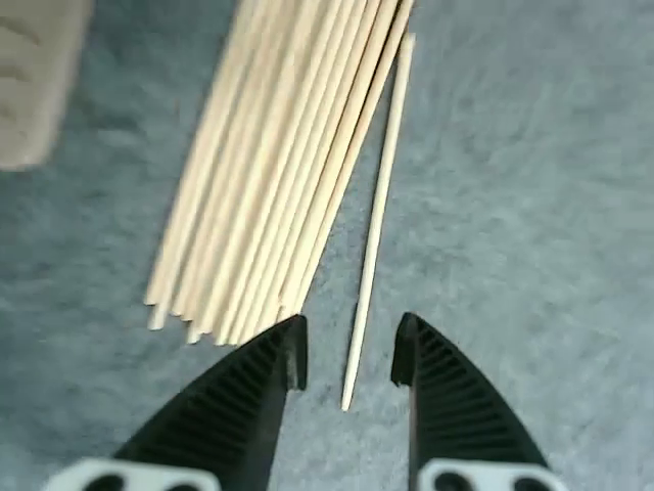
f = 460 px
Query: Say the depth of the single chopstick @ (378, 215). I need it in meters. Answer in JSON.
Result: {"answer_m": 0.246}
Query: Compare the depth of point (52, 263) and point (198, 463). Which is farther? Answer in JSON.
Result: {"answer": "point (52, 263)"}
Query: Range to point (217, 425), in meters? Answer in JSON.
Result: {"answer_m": 0.090}
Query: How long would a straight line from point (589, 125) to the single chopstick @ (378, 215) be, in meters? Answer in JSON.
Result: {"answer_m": 0.129}
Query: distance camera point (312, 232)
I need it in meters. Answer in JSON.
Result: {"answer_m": 0.242}
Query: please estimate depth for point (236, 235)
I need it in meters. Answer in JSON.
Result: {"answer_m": 0.237}
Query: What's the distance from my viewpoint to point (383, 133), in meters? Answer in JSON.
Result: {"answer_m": 0.245}
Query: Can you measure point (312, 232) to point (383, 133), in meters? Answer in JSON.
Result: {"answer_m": 0.065}
